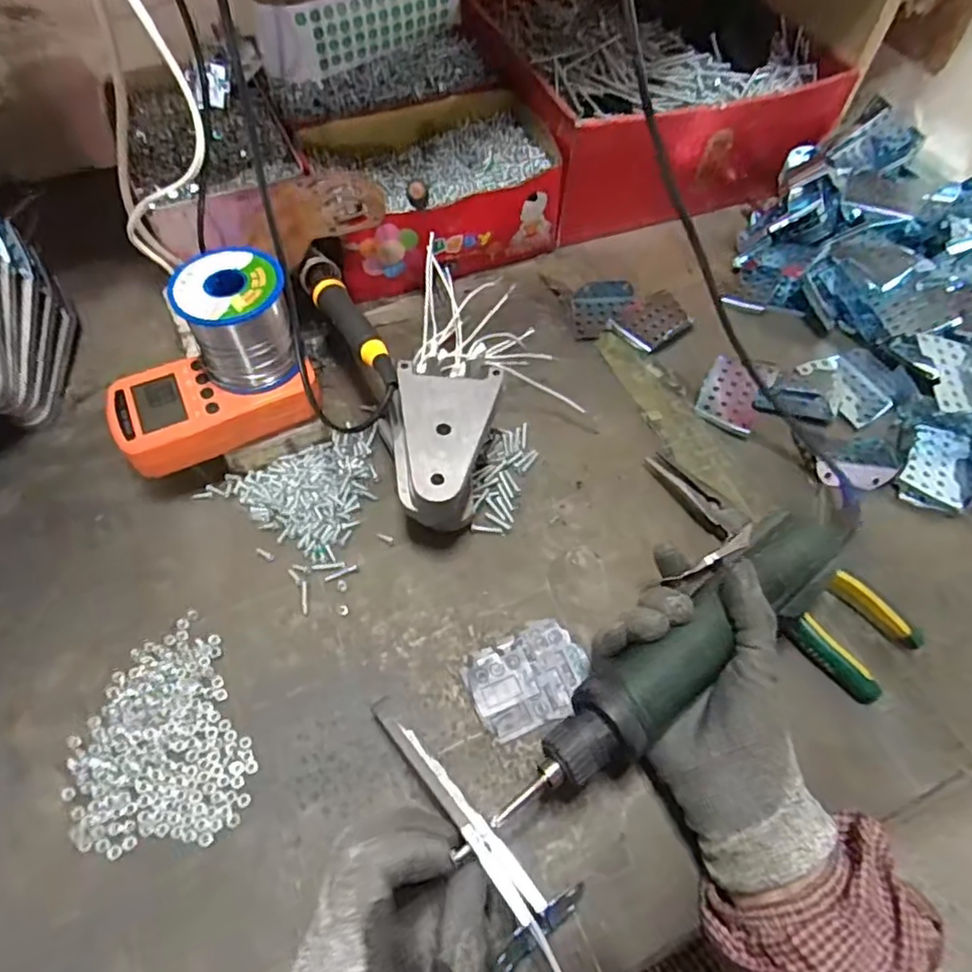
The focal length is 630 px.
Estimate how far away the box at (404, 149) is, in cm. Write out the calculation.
Opposite edges: (342, 238), (562, 174)
True span ≈ 21.0 cm
Span in pixels = sqrt((562 - 342)^2 + (238 - 174)^2) = 229 px
Depth = focal length * true span / span in pixels = 630 * 21.0 / 229 = 57.8 cm
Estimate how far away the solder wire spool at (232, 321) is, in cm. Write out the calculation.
Opposite edges: (235, 247), (235, 393)
True span ≈ 9.4 cm
Span in pixels = 393 - 247 = 146 px
Depth = focal length * true span / span in pixels = 630 * 9.4 / 146 = 40.6 cm
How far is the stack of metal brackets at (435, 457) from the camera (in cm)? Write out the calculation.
Opposite edges: (462, 376), (427, 528)
True span ≈ 10.5 cm
Span in pixels = sqrt((462 - 427)^2 + (528 - 376)^2) = 156 px
Depth = focal length * true span / span in pixels = 630 * 10.5 / 156 = 42.4 cm
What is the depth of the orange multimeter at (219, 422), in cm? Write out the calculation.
Opposite edges: (113, 441), (299, 374)
True span ≈ 13.2 cm
Span in pixels = sqrt((299 - 113)^2 + (441 - 374)^2) = 198 px
Depth = focal length * true span / span in pixels = 630 * 13.2 / 198 = 42.0 cm
